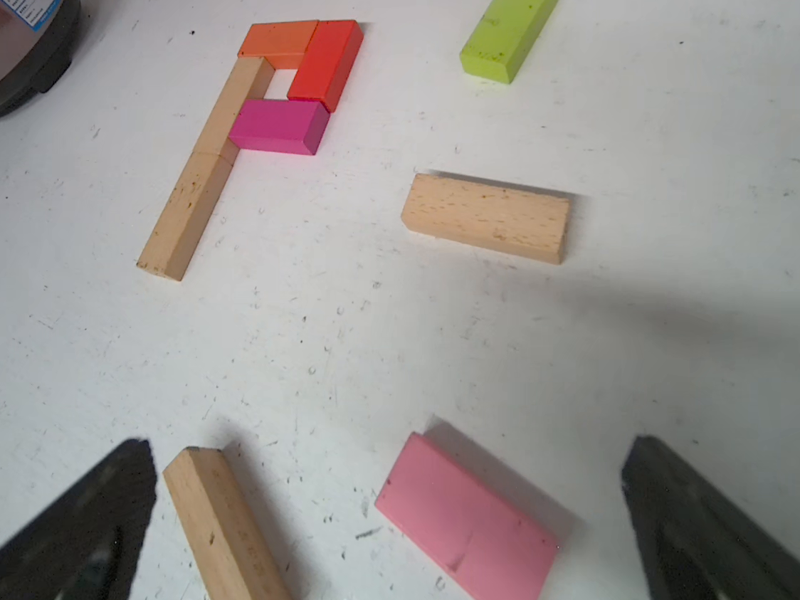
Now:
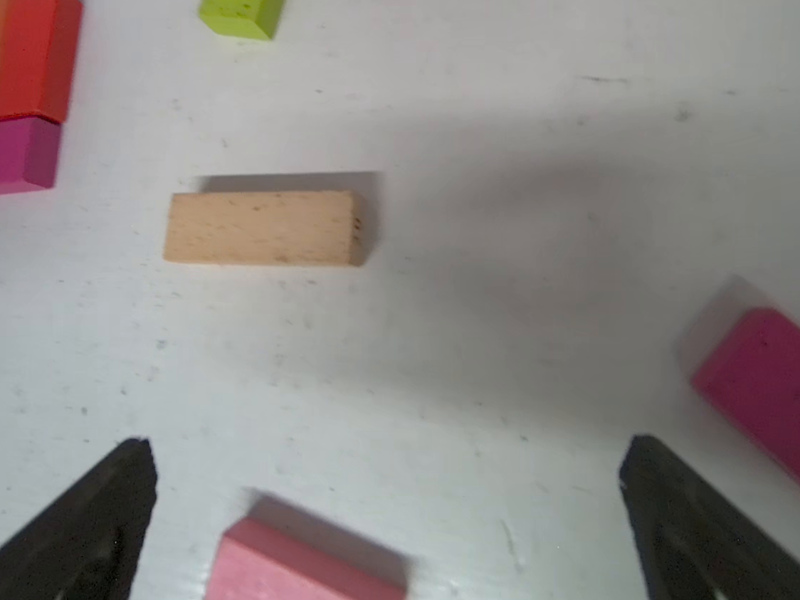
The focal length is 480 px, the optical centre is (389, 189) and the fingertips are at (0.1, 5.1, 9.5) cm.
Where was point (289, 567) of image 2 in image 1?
[464, 477]
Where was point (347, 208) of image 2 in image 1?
[563, 212]
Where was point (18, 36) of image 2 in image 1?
[318, 47]
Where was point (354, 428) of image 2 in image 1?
[532, 391]
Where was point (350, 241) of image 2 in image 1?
[560, 237]
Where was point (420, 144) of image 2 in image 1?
[628, 182]
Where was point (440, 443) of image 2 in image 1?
[612, 425]
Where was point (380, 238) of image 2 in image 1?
[578, 247]
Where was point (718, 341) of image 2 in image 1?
out of view
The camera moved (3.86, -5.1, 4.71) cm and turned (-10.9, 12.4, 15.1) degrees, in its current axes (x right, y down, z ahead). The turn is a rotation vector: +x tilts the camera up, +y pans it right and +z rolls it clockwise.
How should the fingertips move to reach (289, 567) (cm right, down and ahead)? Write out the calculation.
Match in image 1: (464, 477)
Lens distortion: small
With the camera's turn undone = (464, 477) rotated by (10.9, -12.4, -15.1) degrees = (412, 347)
Disparity in y = 347 − 567 = -220 px
Pixels from centre = 347 − 189 = 158 px
Depth = (focal length × move down − pixels from centre × move ahead) ÷ disparity = (480 × (-5.1) − 158 × 4.71) ÷ (-220) = (-2448 − 744.18) ÷ (-220) = -3192.18 ÷ (-220) = 14.5 cm
Right of the camera ≈ -3.0 cm
Down from the camera ≈ 10.7 cm
From the fingertips = (right, down, depth) − fingertips = (-3.0, 10.7, 14.5) − (0.1, 5.1, 9.5) = (-3.1, 5.6, 5.0) cm
Between the fingers? no
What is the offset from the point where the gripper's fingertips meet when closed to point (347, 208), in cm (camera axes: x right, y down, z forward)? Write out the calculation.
Match in image 1: (563, 212)
Lens distortion: small
With the camera's turn undone = (563, 212) rotated by (10.9, -12.4, -15.1) degrees = (443, 91)
Disparity in y = 91 − 208 = -117 px
Pixels from centre = 91 − 189 = -98 px
Depth = (focal length × move down − pixels from centre × move ahead) ÷ disparity = (480 × (-5.1) − (-98) × 4.71) ÷ (-117) = (-2448 − (-461.58)) ÷ (-117) = -1986.42 ÷ (-117) = 17.0 cm
Right of the camera = (x − centre x) × depth ÷ focal length = (347 − 389) × 17.0 ÷ 480 = -1.5 cm
Down from the camera = (y − centre y) × depth ÷ focal length = (208 − 189) × 17.0 ÷ 480 = 0.7 cm
From the fingertips = (right, down, depth) − fingertips = (-1.5, 0.7, 17.0) − (0.1, 5.1, 9.5) = (-1.6, -4.4, 7.5) cm
Between the fingers? no
